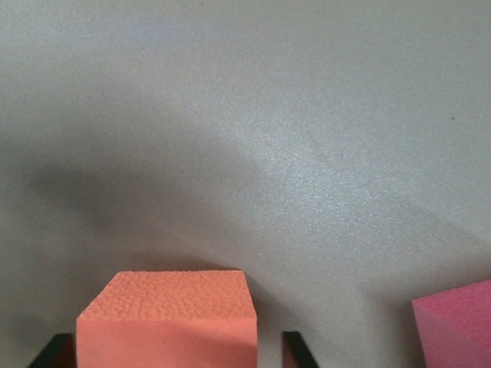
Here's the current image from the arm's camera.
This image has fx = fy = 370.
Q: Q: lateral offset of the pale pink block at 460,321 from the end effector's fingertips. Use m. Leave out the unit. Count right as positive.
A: 0.11
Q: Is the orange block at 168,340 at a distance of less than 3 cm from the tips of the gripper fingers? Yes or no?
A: No.
